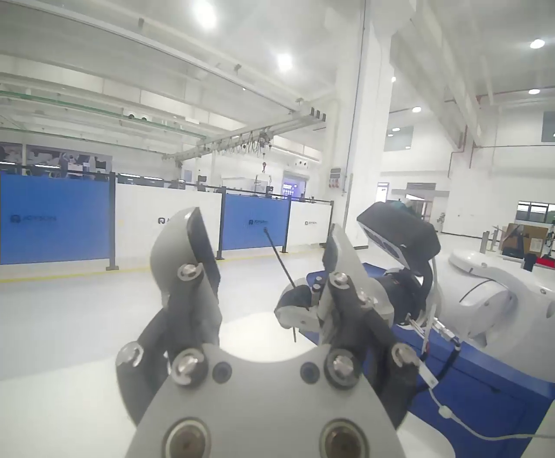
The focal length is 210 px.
Input: how far away is the point at (x=241, y=211) from the camera in this shot
Output: approx. 3.49 meters
Input: What's the depth of the point at (x=354, y=173) in this frame?
Output: approx. 4.46 meters
Input: Can you estimate how far the point at (x=241, y=211) is from the point at (x=230, y=63)?
Output: approx. 2.85 meters
Input: Which has the larger distance to the camera, the point at (x=108, y=356) or the point at (x=219, y=168)?
Output: the point at (x=219, y=168)
Input: How much farther off is the point at (x=441, y=33) than the point at (x=445, y=348)?
Output: approx. 4.25 meters
Input: Could you estimate how far the point at (x=230, y=63) is from the camera?
Output: approx. 3.79 meters
Input: The point at (x=219, y=168) is how far from the point at (x=445, y=348)?
Output: approx. 7.43 meters
Input: Tell me how far it is between the point at (x=108, y=356) and the point at (x=354, y=173).
Output: approx. 4.74 meters
